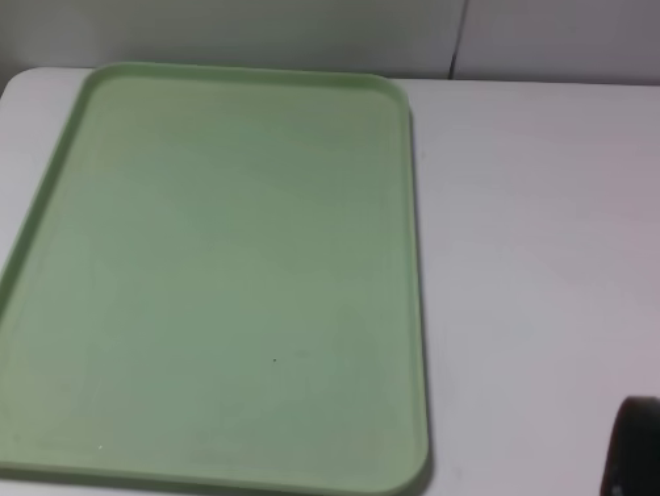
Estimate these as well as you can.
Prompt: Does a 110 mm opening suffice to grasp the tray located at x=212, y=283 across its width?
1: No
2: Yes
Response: 1: No

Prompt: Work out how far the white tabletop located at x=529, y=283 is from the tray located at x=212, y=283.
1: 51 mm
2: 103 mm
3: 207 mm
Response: 3: 207 mm

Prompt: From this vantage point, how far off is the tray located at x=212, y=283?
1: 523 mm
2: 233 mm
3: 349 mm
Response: 1: 523 mm

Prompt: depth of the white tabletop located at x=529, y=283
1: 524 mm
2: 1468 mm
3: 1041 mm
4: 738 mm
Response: 1: 524 mm

